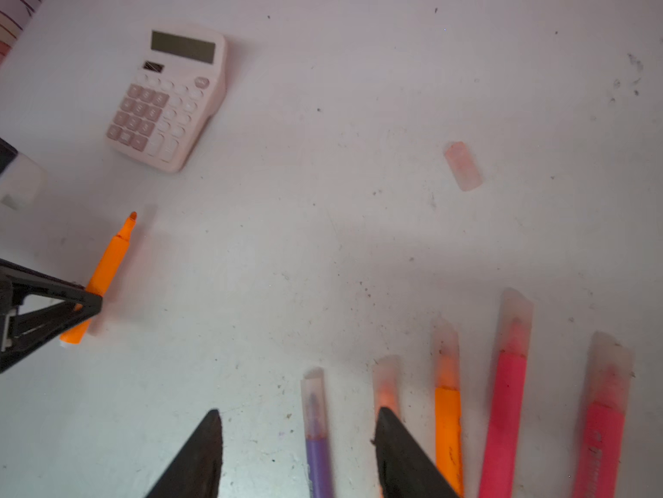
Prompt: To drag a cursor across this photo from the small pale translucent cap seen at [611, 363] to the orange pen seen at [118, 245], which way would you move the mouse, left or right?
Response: left

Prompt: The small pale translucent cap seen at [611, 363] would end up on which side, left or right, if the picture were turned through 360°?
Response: right

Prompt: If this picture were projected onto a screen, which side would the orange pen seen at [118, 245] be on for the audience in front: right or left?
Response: left

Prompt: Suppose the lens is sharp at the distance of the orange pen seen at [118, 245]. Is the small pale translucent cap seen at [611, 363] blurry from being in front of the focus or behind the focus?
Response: in front of the focus

